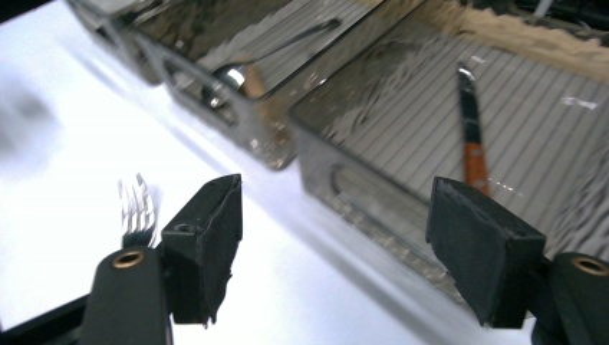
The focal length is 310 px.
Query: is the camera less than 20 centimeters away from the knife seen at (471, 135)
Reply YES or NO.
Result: NO.
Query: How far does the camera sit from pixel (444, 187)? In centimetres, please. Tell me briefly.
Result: 9.1 centimeters.
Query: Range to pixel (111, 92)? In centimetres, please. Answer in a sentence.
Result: I'd say 32.6 centimeters.
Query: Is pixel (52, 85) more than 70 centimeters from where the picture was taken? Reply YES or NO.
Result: NO.
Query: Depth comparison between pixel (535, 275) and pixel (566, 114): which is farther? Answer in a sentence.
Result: The more distant is pixel (566, 114).
